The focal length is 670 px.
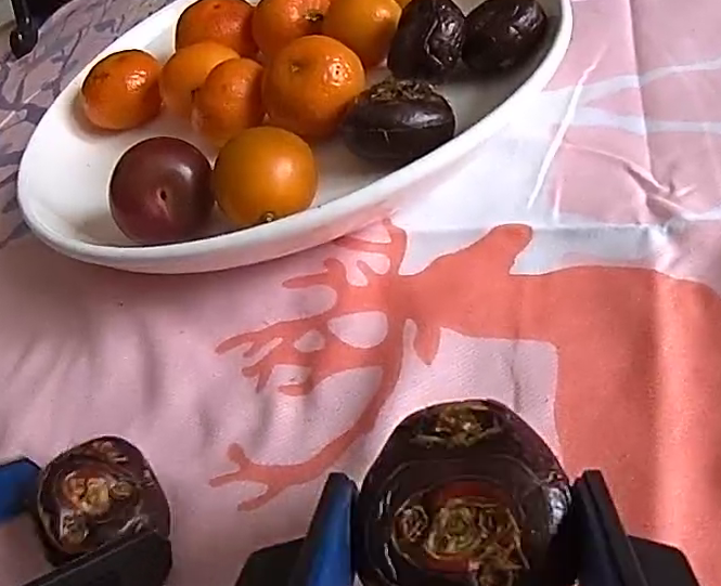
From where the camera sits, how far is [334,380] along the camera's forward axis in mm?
195

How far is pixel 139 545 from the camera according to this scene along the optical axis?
150 mm

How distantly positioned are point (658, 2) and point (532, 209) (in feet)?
0.535

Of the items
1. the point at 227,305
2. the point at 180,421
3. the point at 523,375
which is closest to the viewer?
the point at 523,375

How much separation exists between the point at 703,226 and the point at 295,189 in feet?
0.428

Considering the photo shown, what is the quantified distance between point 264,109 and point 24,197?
10.8 cm

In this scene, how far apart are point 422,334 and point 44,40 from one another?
539mm

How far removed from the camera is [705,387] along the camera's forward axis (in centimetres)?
15.4

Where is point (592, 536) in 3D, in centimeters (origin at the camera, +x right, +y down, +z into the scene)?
(3.5, 3.8, 9.4)

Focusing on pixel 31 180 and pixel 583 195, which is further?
pixel 31 180

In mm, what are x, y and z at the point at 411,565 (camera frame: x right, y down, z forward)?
(8, 46, 106)

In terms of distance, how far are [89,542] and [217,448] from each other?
0.159 ft

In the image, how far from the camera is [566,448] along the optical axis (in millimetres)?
158

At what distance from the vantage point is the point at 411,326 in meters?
0.198

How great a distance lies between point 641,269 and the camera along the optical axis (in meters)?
0.186

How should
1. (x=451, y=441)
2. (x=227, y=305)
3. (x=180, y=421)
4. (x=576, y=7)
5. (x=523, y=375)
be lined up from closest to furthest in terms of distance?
(x=451, y=441), (x=523, y=375), (x=180, y=421), (x=227, y=305), (x=576, y=7)

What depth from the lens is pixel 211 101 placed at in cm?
26.1

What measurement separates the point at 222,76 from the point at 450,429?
19.7cm

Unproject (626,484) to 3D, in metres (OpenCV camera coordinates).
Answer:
(0.063, 0.046, 0.146)

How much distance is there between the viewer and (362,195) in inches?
7.57

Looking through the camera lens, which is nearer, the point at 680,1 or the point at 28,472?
the point at 28,472

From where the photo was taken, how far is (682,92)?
0.235 m
